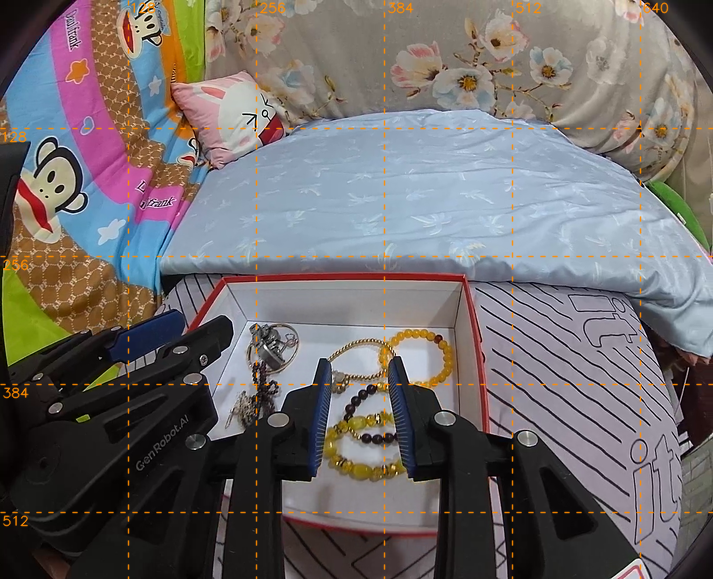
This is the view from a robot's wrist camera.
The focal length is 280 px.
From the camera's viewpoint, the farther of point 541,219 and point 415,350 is point 541,219.
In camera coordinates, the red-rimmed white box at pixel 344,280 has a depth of 0.232 meters.
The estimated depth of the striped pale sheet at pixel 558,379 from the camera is 0.191 meters.
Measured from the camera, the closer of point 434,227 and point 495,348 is point 495,348.
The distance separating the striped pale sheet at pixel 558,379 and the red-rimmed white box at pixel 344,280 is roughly 0.212 meters.
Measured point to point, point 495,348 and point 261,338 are 0.224 meters apart.
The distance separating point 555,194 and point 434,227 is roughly 0.275 meters.
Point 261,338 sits 0.263 meters from the camera.
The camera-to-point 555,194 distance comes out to 0.365 meters.
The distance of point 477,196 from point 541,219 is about 0.102 meters.
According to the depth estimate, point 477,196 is 0.366 meters from the camera.
